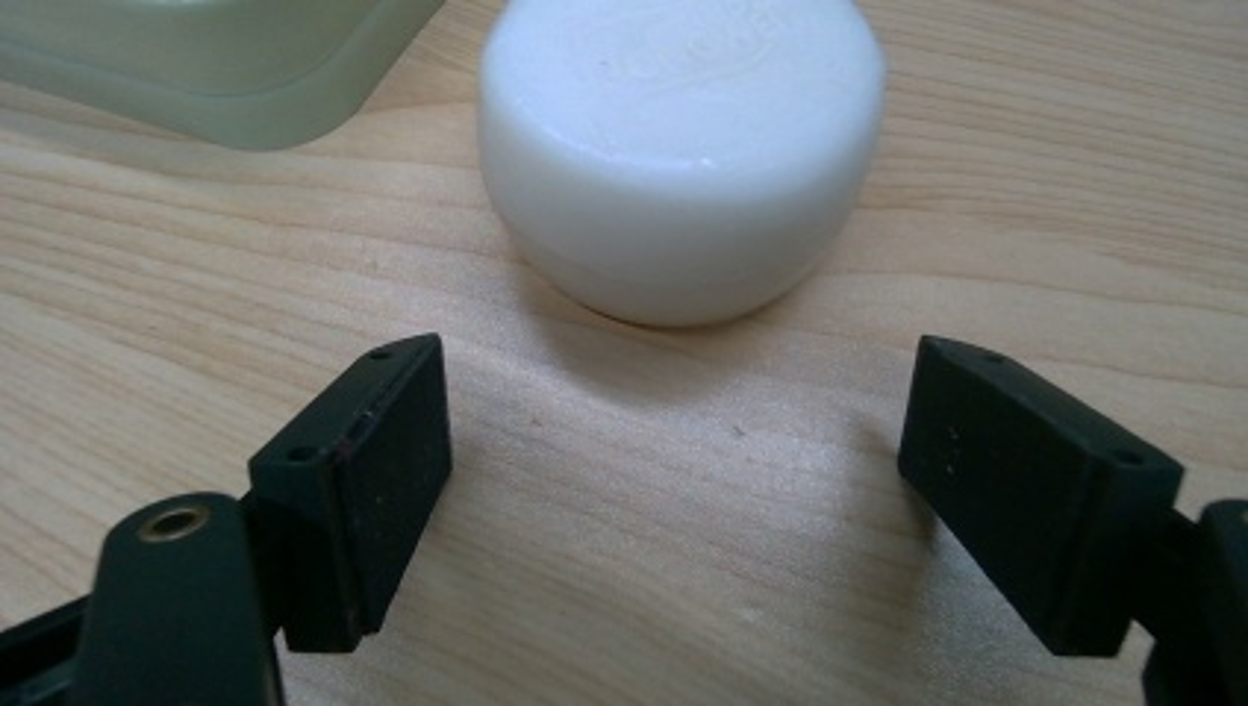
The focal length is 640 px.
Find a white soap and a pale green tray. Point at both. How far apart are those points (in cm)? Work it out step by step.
White soap: pixel (681, 145), depth ≈ 8.8 cm
Pale green tray: pixel (222, 69), depth ≈ 12.0 cm
Offset in the image plane ≈ 8.8 cm
Depth offset = 12.0 − 8.8 = 3.2 cm
Total distance = √(offset in the image plane² + depth offset²) = √(8.8² + 3.2²) = 9.4 cm
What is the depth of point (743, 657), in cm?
9.3
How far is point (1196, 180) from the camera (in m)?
0.134
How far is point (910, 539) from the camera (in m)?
0.100
